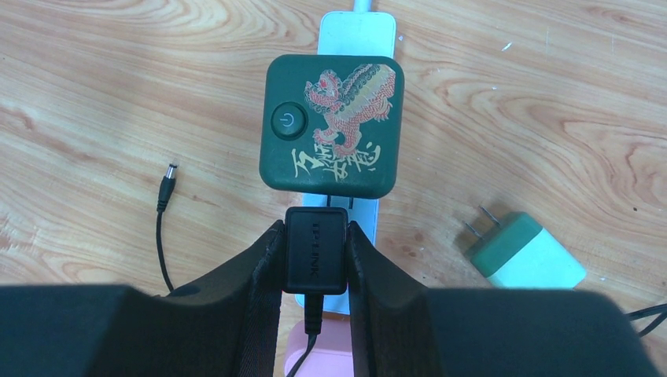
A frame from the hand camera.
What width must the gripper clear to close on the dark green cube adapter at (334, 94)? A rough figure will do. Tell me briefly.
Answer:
The dark green cube adapter at (334, 94): about 55 millimeters.
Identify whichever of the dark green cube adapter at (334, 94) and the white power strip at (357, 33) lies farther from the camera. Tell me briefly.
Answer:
The white power strip is further.
